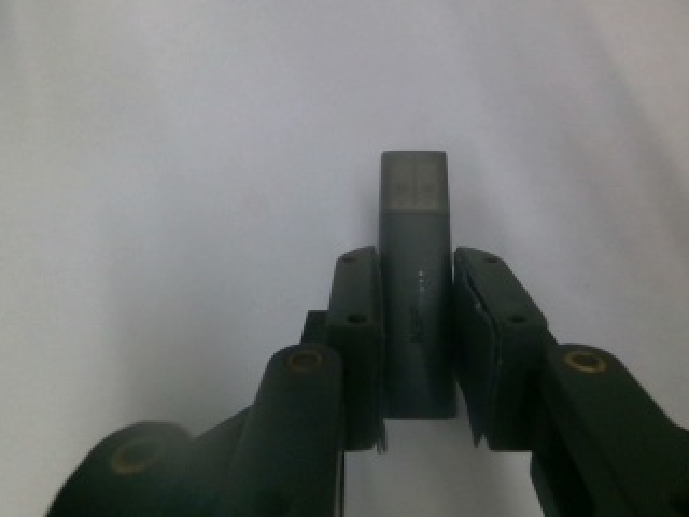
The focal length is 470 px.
Could you estimate how far the spot at pixel (222, 401) is from the camera? (in centimeters) Answer in a sentence.
Seen from the camera, the spot at pixel (222, 401) lies at a depth of 12.8 centimeters.

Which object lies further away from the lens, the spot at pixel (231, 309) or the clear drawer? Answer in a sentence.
The camera can't see the clear drawer from here.

Where in the image do you see the dark block, and how far from the camera (in centimeters)?
(414, 281), 8.7 centimeters

